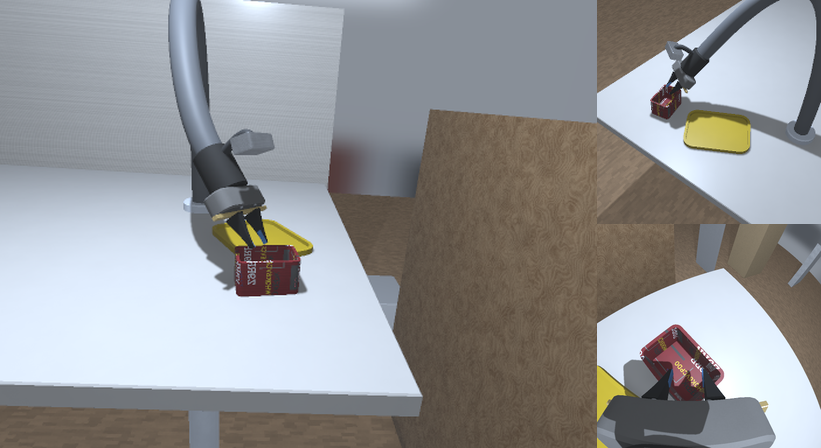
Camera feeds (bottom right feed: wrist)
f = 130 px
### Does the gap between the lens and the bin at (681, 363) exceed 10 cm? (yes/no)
Yes.

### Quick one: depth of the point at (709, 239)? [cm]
116.4 cm.

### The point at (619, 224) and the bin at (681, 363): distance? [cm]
50.8 cm.

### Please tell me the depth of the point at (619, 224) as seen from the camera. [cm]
23.3 cm.

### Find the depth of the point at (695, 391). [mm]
180 mm.

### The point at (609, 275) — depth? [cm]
37.3 cm.

